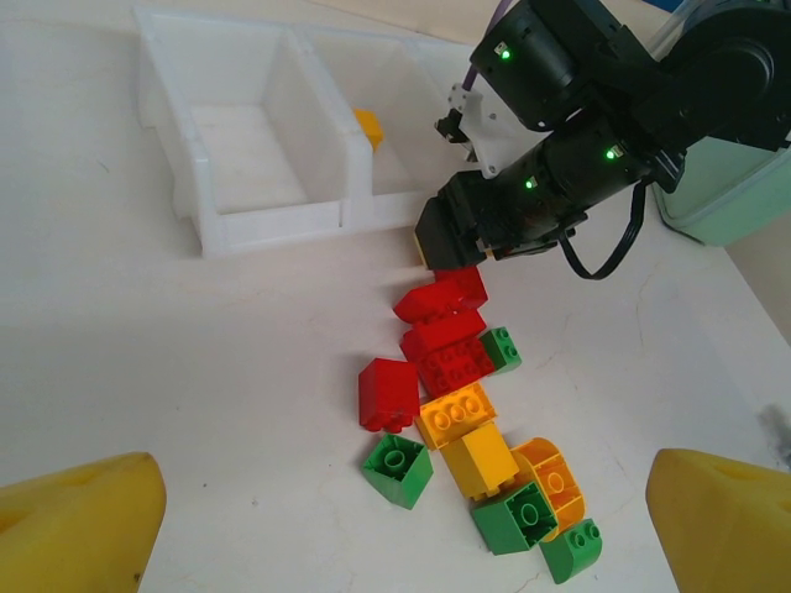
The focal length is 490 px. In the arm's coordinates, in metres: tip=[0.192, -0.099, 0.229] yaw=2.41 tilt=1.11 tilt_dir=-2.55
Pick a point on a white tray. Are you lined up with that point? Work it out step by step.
White tray: pixel (260, 222)
Spot straight below the gripper: (223, 571)
Error right in the picture ≈ -0.022 m, ignoring height (the point only appears right of the landing spot because of the viewpoint)
Error up in the picture ≈ 0.205 m
Picture right, in the arm's axes = (cos(yaw), sin(yaw)) = (cos(2.41), sin(2.41)) = (-0.744, 0.668)
Picture up, in the arm's axes = (-sin(yaw), cos(yaw)) = (-0.668, -0.744)
Move = error right · picture right + error up · picture up = -0.022 · (-0.744, 0.668) + 0.205 · (-0.668, -0.744) = (-0.121, -0.167) m
Goal = tip + move = (0.192, -0.099) + (-0.121, -0.167) = (0.071, -0.266) m
Length of the move = √((-0.121)² + (-0.167)²) = 0.206 m
Lined up (within 0.02 m)? 0.206 ≥ 0.02, so no
